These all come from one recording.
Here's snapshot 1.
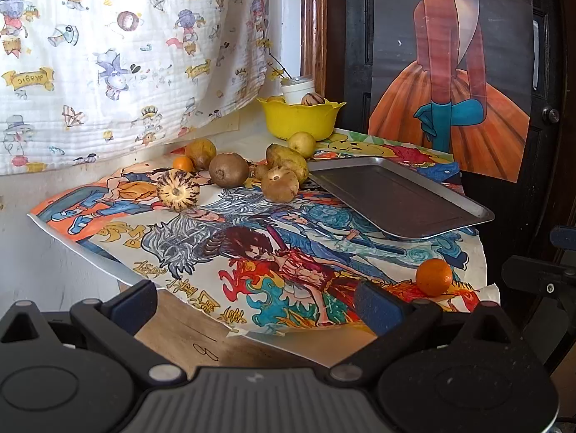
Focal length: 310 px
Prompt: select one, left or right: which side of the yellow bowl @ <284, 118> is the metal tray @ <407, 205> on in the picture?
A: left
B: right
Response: B

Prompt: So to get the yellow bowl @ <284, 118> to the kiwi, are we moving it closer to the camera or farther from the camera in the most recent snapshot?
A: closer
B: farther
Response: A

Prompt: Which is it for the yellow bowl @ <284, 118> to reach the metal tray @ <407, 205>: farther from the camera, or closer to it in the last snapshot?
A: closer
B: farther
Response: A

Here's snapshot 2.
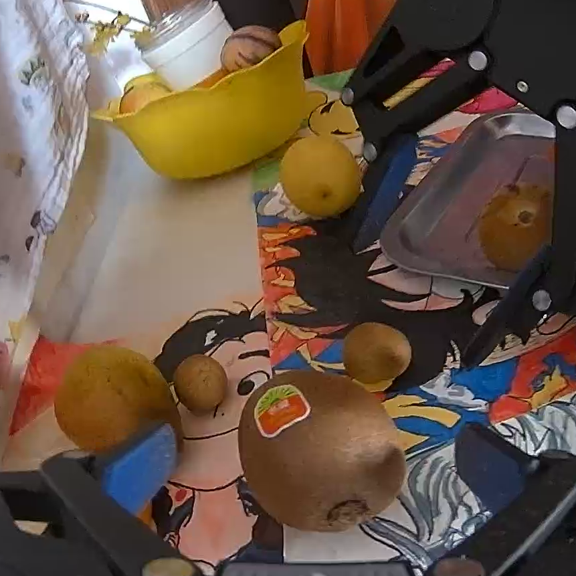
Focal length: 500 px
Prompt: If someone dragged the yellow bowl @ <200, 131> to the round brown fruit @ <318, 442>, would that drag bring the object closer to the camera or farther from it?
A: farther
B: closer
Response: B

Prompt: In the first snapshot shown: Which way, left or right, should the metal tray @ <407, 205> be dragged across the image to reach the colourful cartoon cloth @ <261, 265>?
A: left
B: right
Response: A

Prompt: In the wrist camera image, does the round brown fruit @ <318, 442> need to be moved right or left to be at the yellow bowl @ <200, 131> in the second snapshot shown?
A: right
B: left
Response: B

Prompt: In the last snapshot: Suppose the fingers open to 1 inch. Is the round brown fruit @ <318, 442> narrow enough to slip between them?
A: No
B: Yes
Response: A

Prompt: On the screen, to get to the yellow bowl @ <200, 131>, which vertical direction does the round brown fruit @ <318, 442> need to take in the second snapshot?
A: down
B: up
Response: B

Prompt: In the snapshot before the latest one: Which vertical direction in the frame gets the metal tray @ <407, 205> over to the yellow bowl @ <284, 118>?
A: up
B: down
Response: A

